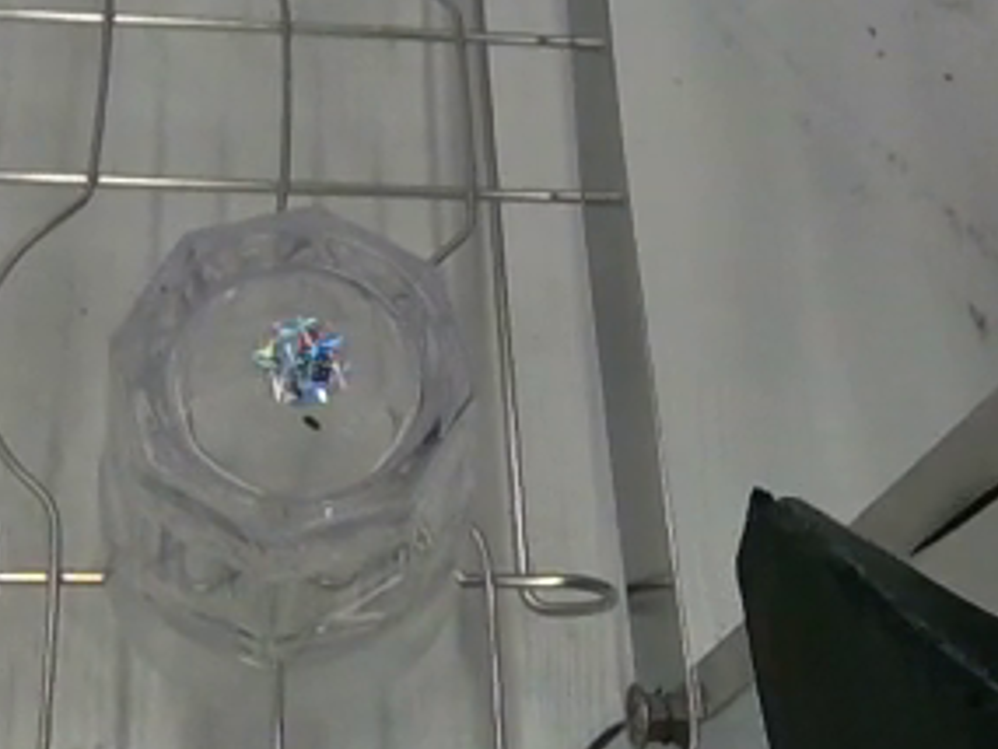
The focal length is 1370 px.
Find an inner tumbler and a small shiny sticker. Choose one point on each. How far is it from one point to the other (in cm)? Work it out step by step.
Inner tumbler: pixel (288, 446), depth ≈ 17.7 cm
Small shiny sticker: pixel (306, 358), depth ≈ 18.1 cm
Difference across the image ≈ 1.2 cm
Depth difference = 18.1 − 17.7 = 0.4 cm
Distance = √(difference across the image² + depth difference²) = √(1.2² + 0.4²) = 1.3 cm
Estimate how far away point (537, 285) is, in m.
0.330
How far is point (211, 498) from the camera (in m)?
0.176
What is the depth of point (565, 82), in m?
0.357
